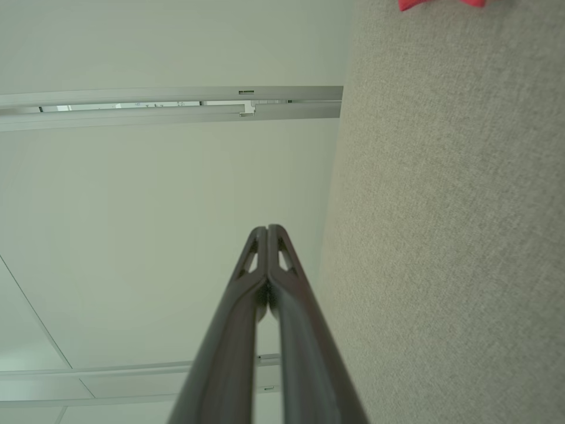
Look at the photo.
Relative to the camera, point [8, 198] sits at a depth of 67.7 cm.
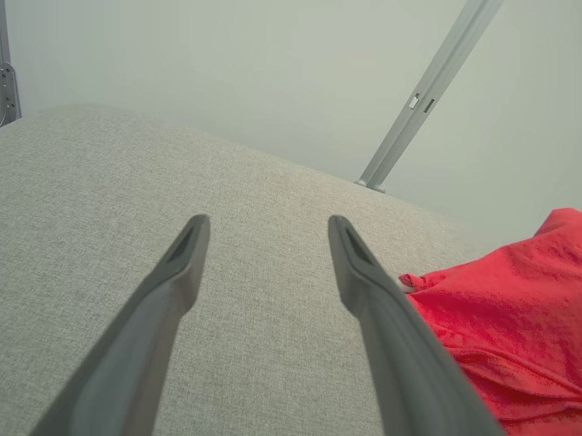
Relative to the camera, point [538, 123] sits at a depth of 77.6 cm.
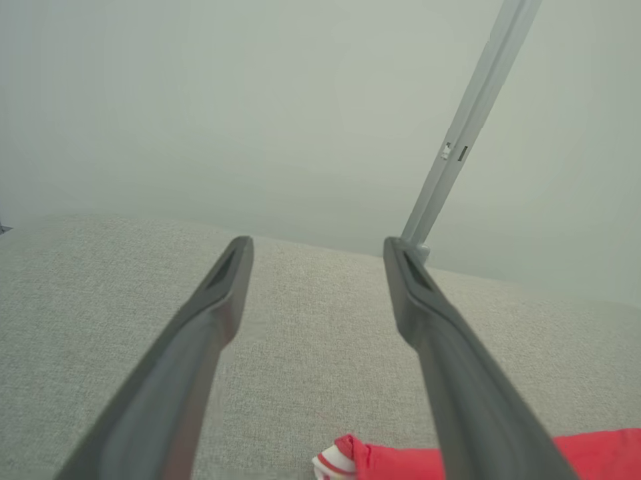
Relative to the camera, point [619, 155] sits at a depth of 73.3 cm.
